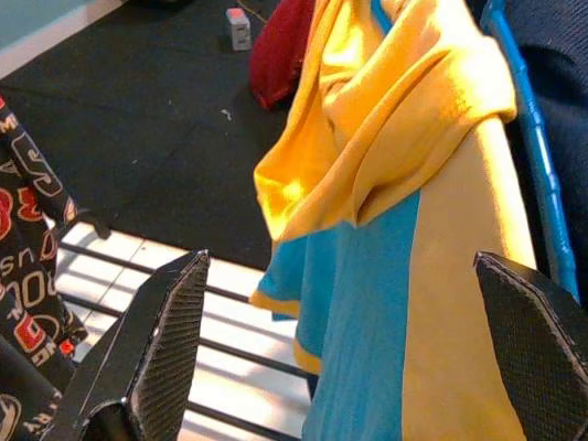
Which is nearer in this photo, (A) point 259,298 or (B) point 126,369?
(B) point 126,369

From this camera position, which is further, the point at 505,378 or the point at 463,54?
the point at 463,54

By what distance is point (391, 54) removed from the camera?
169mm

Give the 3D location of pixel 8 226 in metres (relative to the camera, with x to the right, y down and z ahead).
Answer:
(-0.384, 0.008, 0.603)

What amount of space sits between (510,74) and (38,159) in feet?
2.122

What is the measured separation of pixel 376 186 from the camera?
190mm

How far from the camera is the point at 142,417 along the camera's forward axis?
0.071m

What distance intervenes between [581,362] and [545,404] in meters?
0.013

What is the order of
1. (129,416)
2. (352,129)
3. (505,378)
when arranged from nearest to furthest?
(129,416) < (505,378) < (352,129)

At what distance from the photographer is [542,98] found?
0.140m

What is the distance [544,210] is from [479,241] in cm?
2.0

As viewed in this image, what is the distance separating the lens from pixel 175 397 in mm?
85

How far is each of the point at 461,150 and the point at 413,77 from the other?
3.2 cm

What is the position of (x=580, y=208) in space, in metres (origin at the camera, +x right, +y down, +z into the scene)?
(0.085, -0.003, 0.129)

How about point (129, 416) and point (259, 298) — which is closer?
point (129, 416)

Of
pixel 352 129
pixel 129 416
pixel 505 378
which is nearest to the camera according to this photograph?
pixel 129 416

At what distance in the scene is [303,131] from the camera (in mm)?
281

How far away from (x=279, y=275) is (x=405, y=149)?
0.409 metres

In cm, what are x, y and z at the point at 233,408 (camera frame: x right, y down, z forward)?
(-11.3, 34.8, 83.5)

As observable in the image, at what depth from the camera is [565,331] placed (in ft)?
0.251

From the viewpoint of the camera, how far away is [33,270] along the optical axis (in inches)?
25.92

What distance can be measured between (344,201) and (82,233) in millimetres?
998

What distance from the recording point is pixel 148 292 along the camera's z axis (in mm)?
88
